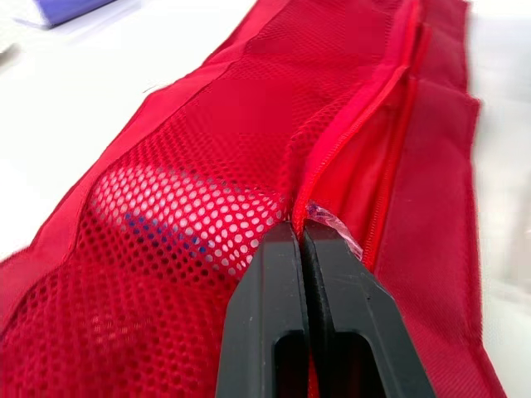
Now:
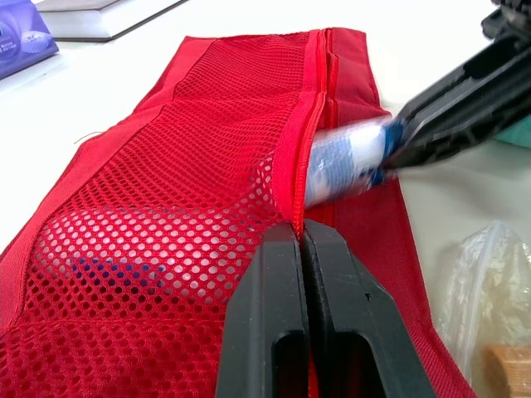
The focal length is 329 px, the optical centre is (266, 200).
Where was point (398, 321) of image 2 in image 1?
on the gripper
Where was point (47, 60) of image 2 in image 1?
out of view
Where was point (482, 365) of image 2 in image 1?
out of view
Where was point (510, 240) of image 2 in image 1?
out of view
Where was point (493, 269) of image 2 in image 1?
out of view
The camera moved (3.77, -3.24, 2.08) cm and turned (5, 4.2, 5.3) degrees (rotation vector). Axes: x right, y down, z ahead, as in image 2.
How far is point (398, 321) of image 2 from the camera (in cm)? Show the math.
Same point in image 1: it moves with the camera, so can't triangulate
Depth ~ 5.9 cm
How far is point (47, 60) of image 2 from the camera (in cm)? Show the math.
Same point in image 1: out of view, so can't triangulate
Depth ~ 38.1 cm
